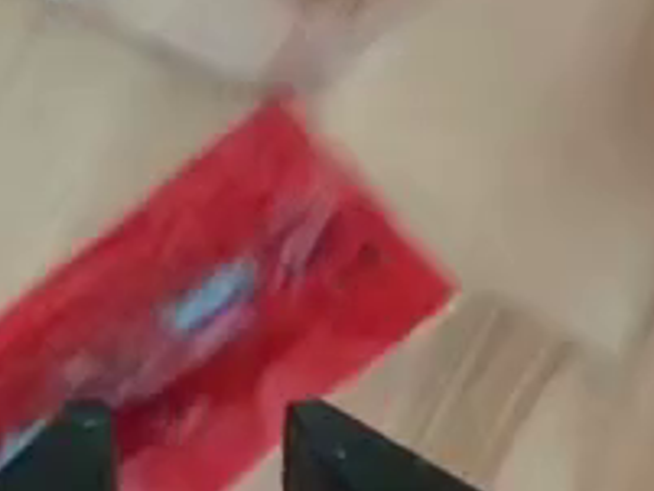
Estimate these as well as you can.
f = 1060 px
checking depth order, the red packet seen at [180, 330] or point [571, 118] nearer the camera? red packet seen at [180, 330]
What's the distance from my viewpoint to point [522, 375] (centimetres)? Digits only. 25.9
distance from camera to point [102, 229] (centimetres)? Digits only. 23.2
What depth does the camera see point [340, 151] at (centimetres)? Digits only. 25.6
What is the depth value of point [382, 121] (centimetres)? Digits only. 26.1
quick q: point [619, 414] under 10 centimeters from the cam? No.
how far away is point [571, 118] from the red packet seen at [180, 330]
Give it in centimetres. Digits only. 11.4
